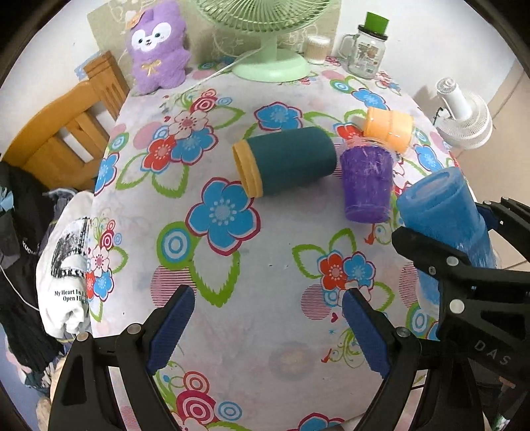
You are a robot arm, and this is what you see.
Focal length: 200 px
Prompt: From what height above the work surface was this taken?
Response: approx. 213 mm

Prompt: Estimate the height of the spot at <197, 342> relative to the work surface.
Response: approx. 0 mm

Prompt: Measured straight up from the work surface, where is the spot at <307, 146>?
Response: approx. 51 mm

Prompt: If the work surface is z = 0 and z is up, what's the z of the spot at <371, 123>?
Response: approx. 40 mm

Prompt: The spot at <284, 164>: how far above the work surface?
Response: approx. 48 mm

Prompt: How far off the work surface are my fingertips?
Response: approx. 78 mm

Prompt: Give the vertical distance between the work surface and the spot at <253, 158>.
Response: approx. 56 mm

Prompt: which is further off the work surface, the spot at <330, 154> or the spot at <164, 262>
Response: the spot at <330, 154>

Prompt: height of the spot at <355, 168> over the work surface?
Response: approx. 51 mm

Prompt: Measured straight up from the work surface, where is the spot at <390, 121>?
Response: approx. 54 mm

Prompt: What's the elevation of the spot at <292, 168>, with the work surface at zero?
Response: approx. 43 mm

